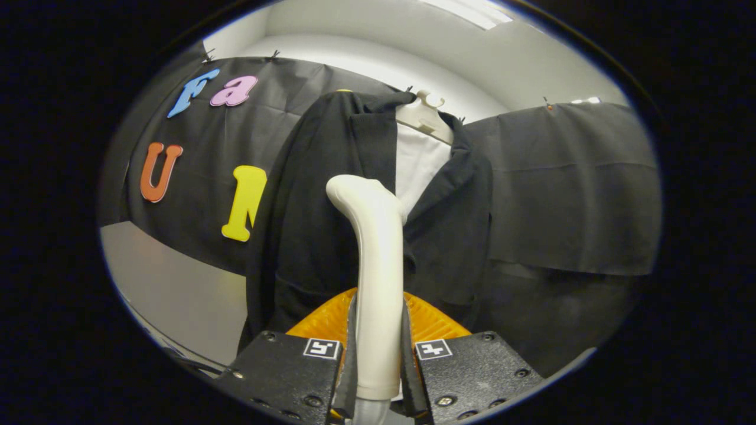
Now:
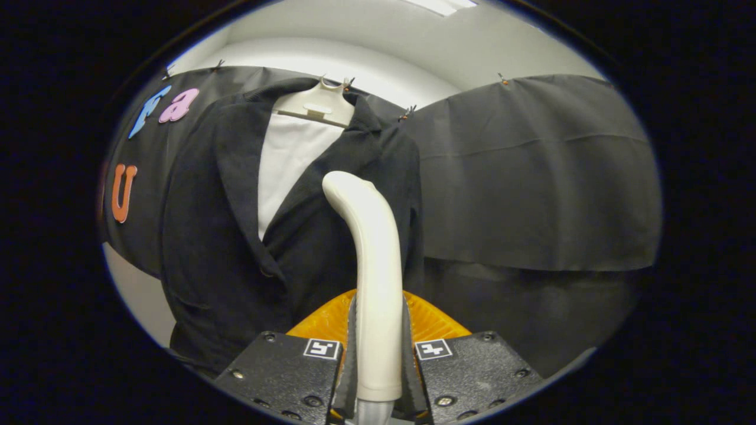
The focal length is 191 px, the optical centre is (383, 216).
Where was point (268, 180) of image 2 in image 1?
[401, 180]
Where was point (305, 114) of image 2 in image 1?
[418, 127]
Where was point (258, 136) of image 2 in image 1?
[392, 143]
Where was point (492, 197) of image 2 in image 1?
[534, 209]
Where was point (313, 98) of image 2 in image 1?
[421, 114]
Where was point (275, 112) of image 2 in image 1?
[397, 122]
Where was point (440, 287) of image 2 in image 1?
[484, 283]
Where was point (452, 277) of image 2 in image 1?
[496, 274]
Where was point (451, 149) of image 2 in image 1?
[502, 164]
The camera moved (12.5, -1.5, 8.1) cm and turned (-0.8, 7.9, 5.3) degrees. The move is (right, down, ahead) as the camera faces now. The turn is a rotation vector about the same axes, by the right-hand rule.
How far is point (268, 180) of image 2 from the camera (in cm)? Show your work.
In image 1: (401, 180)
Lens distortion: too large to triangulate
Depth by eye: about 19.5 cm
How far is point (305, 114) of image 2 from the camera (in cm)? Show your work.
In image 1: (418, 127)
Lens distortion: too large to triangulate
Depth by eye: about 23.2 cm
